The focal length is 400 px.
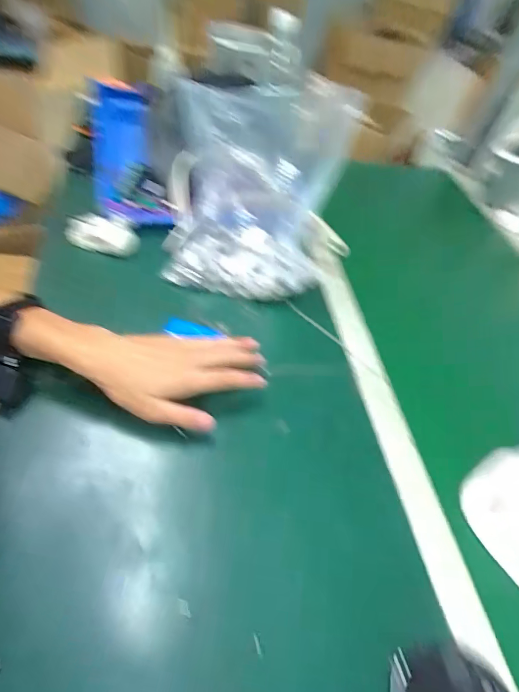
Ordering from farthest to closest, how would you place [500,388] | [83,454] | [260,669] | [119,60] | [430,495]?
1. [119,60]
2. [500,388]
3. [430,495]
4. [83,454]
5. [260,669]

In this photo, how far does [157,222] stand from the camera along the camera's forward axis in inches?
23.37

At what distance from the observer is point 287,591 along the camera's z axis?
0.34 meters

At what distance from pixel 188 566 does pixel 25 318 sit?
0.891ft

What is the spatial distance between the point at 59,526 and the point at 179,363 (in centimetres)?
17.6

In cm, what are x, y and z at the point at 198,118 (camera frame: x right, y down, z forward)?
(-7.7, -28.7, 49.9)

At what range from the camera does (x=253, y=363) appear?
446 millimetres

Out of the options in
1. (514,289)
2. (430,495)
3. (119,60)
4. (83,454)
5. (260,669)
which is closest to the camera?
(260,669)

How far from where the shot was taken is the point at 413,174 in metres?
0.89

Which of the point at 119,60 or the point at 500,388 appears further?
the point at 119,60

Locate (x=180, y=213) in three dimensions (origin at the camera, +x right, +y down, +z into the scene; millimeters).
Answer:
(-116, -195, 581)

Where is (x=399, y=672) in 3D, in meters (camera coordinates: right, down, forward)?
(0.112, 0.261, 0.316)

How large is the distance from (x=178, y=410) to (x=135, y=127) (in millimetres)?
526

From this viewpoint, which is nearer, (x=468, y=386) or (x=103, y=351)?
(x=103, y=351)

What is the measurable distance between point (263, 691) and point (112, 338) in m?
0.32

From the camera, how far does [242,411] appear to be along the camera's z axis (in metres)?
0.44

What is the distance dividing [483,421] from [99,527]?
34.77 inches

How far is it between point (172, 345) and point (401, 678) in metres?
0.35

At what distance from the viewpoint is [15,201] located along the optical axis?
1217mm

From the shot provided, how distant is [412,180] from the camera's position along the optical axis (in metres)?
0.87

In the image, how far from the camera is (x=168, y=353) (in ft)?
1.33

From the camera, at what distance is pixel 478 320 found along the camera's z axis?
2.779 ft

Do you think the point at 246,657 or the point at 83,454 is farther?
the point at 83,454
